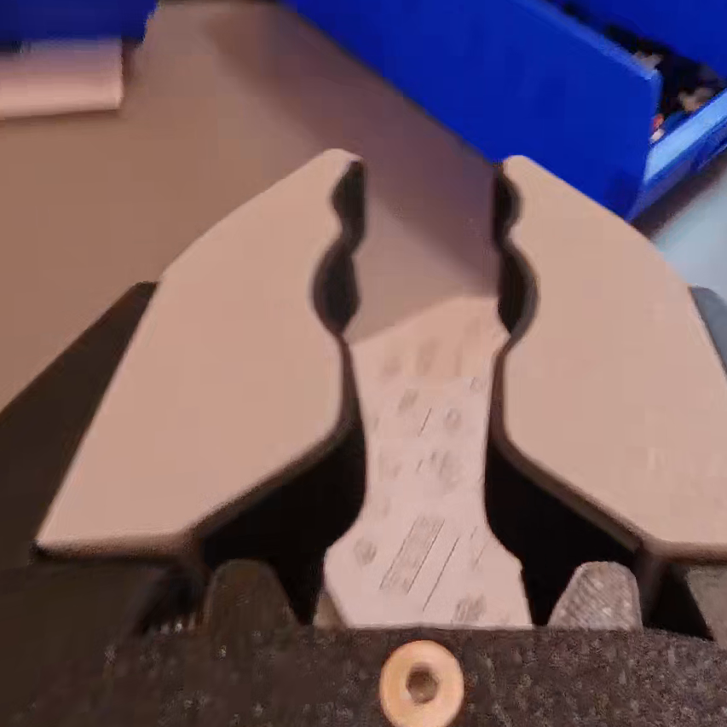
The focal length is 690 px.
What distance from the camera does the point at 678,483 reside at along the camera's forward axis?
0.069m

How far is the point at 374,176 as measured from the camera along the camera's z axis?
33.4 centimetres

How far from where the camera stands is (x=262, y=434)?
0.076 meters

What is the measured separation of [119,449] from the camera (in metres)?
0.076

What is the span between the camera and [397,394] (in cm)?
27.7

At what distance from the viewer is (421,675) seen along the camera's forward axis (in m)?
0.057

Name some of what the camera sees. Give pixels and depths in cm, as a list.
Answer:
- printed sheet [430, 441]: 26.8 cm

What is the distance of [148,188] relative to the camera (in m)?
0.318
